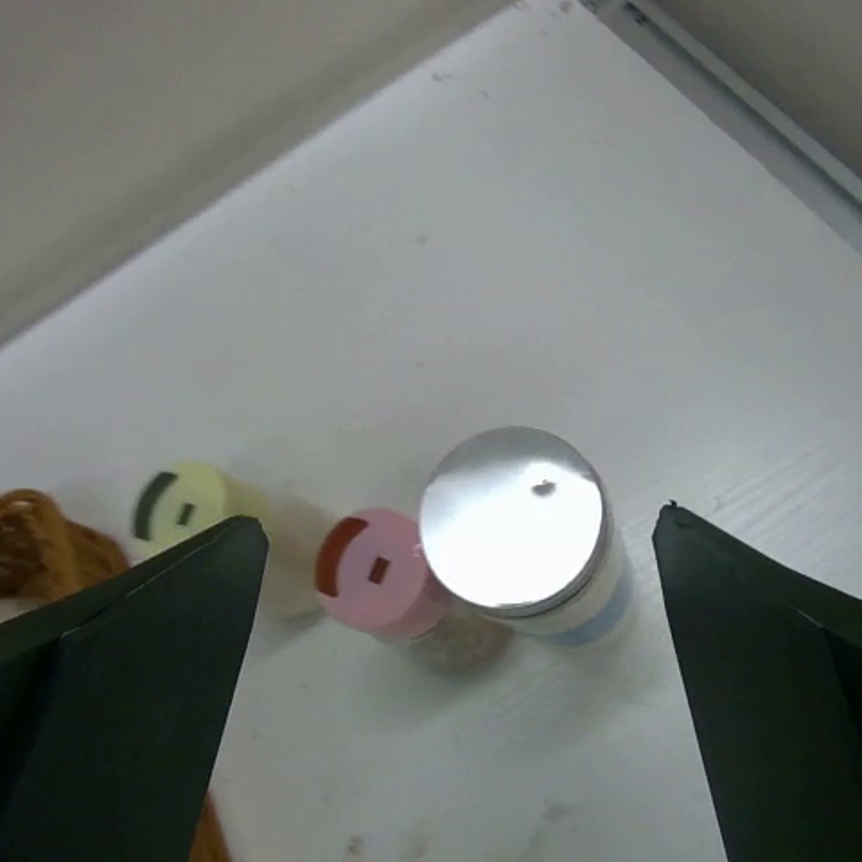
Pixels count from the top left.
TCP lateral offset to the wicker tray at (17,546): left: 263 mm
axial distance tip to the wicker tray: 133 mm
